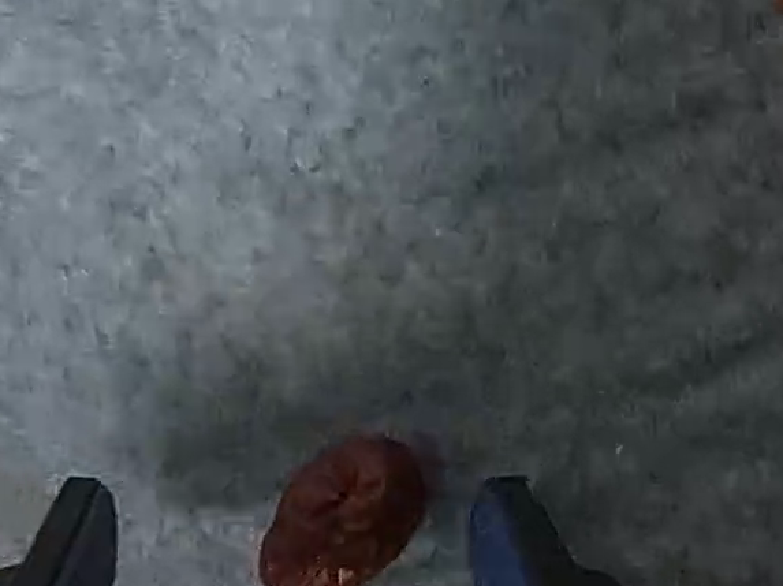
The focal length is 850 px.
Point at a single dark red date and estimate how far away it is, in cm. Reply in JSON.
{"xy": [343, 523], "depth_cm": 11.7}
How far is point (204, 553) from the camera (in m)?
0.138
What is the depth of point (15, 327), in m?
0.159
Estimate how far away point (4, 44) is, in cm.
16.4
